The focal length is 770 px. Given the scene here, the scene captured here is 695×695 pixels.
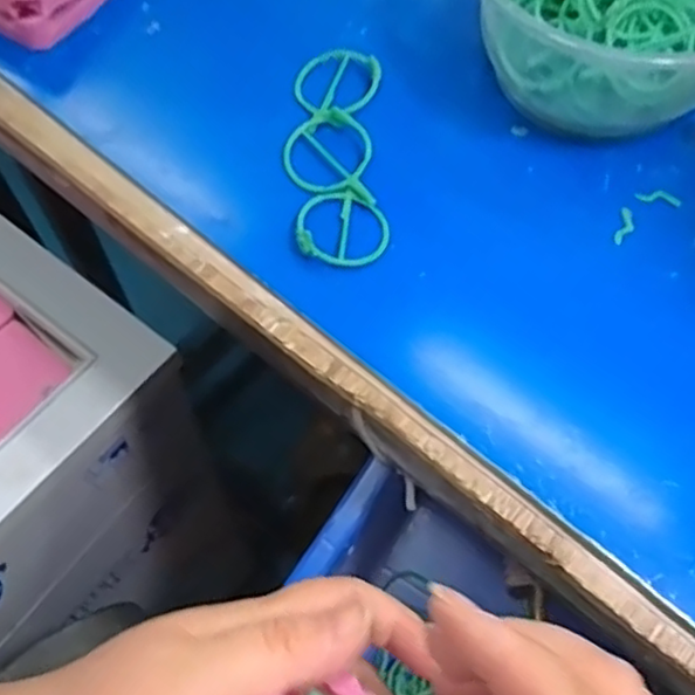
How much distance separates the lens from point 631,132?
12.87 inches

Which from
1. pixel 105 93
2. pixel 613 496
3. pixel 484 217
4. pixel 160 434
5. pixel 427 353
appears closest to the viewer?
pixel 613 496

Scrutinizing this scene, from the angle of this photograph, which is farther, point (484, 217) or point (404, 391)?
point (484, 217)

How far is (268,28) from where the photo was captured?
1.230 ft

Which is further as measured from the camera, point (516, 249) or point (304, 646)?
point (516, 249)

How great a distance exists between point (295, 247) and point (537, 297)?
97 millimetres

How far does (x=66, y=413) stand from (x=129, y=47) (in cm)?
20.1

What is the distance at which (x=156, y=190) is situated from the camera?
32.9 cm

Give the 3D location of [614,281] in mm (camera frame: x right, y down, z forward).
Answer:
(105, -24, 307)

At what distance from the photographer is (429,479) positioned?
0.979 ft

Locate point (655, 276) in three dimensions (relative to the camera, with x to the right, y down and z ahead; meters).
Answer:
(0.121, -0.026, 0.307)

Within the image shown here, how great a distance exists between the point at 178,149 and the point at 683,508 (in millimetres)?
246

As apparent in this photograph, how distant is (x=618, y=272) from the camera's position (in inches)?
12.14

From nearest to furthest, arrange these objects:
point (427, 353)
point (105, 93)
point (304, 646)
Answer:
point (304, 646) < point (427, 353) < point (105, 93)

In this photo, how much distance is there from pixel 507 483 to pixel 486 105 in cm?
17.4

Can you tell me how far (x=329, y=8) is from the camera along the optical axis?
1.251 ft

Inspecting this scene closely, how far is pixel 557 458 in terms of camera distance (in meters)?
0.267

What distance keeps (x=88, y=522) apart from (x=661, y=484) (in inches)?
14.70

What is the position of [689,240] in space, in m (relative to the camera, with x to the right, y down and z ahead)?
(0.138, -0.041, 0.317)

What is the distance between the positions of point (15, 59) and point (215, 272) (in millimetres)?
152

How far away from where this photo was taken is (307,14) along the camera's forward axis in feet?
1.248

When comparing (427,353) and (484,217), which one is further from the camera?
(484,217)

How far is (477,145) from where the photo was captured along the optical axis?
34.0cm
